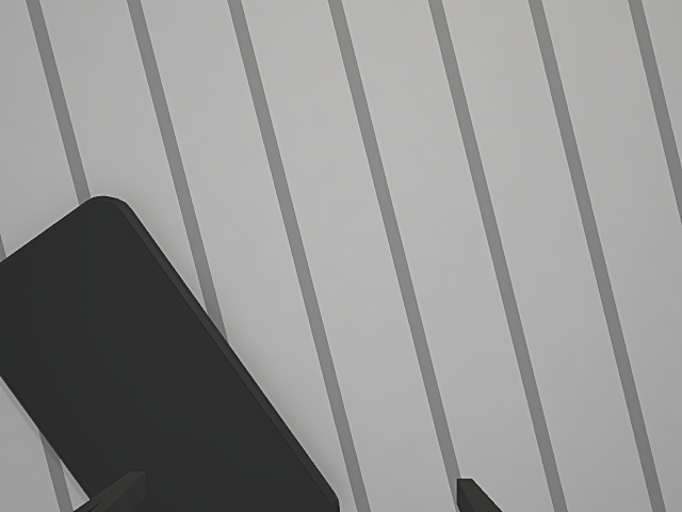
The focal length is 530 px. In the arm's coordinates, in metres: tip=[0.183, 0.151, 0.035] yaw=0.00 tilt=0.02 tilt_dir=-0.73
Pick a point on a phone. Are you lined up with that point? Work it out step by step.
Phone: at (141, 374)
Spot straight below the gripper: (314, 394)
Gap right in the picture ~ -0.062 m
Gap up in the picture ~ 0.008 m
Picture right, in the arm's axes = (cos(yaw), sin(yaw)) = (cos(0.00), sin(0.00)) = (1.000, 0.000)
Picture up, in the arm's axes = (-sin(yaw), cos(yaw)) = (0.000, 1.000)
Move = gap right * picture right + gap up * picture up = -0.062 * (1.000, 0.000) + 0.008 * (0.000, 1.000) = (-0.062, 0.008) m
Target = tip + move = (0.183, 0.151) + (-0.062, 0.008) = (0.121, 0.159) m
Distance to move = sqrt((-0.062)**2 + 0.008**2) = 0.063 m
Lined up (within 0.02 m)? 0.063 >= 0.02, so no
